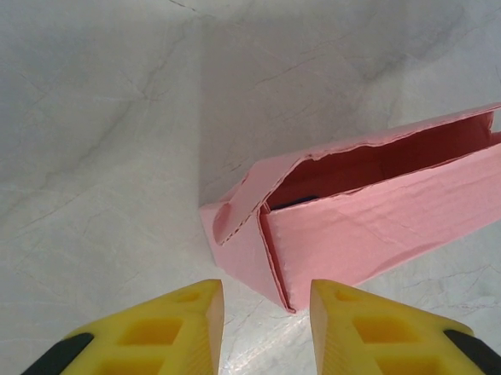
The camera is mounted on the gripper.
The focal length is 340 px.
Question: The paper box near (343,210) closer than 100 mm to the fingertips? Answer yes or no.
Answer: yes

